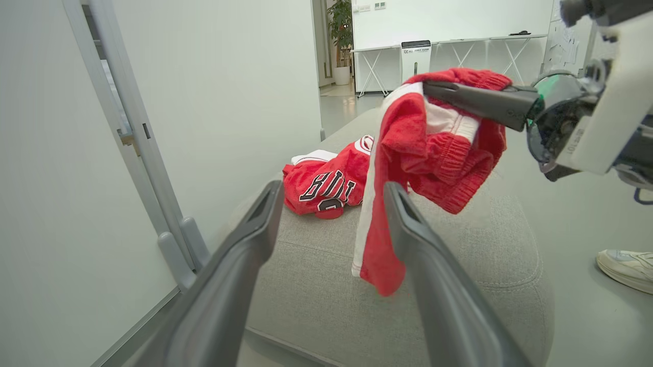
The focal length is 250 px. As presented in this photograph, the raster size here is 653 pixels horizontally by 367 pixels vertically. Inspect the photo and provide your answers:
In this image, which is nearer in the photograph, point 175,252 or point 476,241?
point 476,241

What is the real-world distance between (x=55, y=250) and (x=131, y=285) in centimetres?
17.1

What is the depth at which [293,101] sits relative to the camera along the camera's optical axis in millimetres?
1085

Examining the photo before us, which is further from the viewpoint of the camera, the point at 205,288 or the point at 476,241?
the point at 476,241

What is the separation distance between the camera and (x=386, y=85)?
3460mm

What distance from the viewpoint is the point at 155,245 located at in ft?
1.88

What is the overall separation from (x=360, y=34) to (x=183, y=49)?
10.711 ft

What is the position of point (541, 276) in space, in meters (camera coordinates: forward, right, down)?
(0.291, 0.258, 0.121)

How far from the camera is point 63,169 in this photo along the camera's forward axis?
0.41m

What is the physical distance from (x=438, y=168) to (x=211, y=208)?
0.69 metres

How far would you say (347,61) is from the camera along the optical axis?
14.024 ft

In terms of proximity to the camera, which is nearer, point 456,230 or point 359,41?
point 456,230

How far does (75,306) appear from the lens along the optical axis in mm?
429

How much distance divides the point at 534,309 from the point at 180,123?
739 mm

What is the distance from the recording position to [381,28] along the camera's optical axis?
313.2cm

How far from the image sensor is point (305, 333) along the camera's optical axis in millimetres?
398

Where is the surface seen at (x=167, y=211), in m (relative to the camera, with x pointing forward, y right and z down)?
(0.595, -0.385, 0.085)
